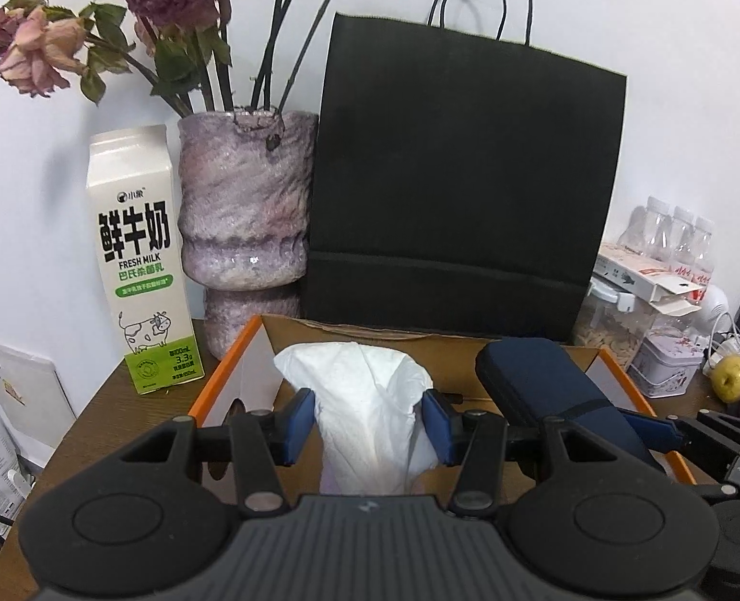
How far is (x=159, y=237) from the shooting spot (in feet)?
0.798

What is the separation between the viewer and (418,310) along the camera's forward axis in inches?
11.97

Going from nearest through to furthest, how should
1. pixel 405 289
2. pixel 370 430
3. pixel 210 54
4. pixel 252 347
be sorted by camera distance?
pixel 370 430
pixel 210 54
pixel 252 347
pixel 405 289

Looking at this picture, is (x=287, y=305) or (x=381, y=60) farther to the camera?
(x=287, y=305)

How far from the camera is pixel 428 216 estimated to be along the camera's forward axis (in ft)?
0.901

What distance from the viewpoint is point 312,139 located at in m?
0.257

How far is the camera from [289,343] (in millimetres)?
307

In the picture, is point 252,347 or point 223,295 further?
point 223,295

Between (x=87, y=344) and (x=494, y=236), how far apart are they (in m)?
0.624

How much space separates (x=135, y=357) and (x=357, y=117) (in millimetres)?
272

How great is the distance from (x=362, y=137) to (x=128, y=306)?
0.230 meters

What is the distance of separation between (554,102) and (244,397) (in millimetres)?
332

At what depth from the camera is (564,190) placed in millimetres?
252

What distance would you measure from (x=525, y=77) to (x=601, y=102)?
6.8 cm

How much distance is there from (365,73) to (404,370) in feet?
0.702

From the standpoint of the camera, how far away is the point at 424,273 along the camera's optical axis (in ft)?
0.958

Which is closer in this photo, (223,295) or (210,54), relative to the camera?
(210,54)

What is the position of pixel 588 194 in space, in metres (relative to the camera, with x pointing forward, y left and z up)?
(0.249, -0.181, 0.090)

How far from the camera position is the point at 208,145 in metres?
0.231

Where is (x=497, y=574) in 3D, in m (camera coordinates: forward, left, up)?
(0.039, -0.019, -0.040)

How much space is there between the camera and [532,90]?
8.84 inches

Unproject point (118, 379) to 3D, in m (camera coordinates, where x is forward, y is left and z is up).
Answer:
(0.291, 0.255, -0.079)

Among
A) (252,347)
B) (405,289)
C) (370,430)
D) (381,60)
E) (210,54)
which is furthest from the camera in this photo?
(405,289)
